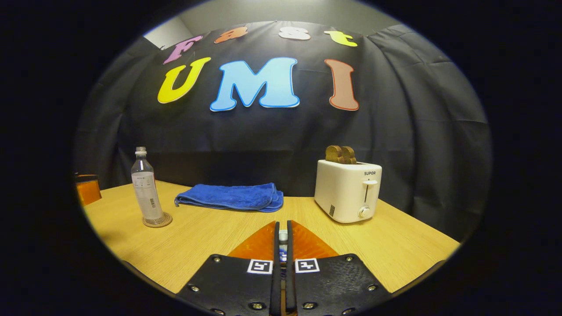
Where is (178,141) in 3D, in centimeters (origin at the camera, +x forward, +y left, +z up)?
(48.9, 45.1, 9.7)

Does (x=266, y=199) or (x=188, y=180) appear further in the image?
(x=188, y=180)

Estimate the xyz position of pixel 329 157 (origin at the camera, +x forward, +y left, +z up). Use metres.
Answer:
(0.425, -0.152, 0.013)

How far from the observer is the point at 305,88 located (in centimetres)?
50.0

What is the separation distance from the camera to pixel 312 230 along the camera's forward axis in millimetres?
289

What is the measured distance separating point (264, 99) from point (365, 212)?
0.54 metres

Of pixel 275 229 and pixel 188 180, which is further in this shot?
pixel 188 180

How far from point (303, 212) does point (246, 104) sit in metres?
0.48

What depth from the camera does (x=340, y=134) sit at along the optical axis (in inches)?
20.66

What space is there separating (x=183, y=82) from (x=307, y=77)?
0.59 meters

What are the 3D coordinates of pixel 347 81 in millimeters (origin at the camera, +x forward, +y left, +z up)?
(512, -309, 428)

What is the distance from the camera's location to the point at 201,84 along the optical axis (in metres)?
0.47

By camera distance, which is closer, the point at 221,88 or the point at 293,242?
the point at 293,242

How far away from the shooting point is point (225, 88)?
1.562 ft

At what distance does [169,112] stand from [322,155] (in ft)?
2.36

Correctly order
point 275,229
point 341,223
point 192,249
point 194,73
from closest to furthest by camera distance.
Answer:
point 275,229 < point 192,249 < point 341,223 < point 194,73

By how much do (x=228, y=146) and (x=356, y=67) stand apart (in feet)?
2.60

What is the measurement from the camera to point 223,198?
1.320ft

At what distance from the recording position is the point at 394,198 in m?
0.47

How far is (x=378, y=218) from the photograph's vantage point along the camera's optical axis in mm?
305

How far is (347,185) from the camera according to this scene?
11.58 inches

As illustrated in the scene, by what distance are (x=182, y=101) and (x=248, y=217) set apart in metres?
0.61

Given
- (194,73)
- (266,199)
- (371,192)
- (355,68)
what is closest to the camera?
(371,192)
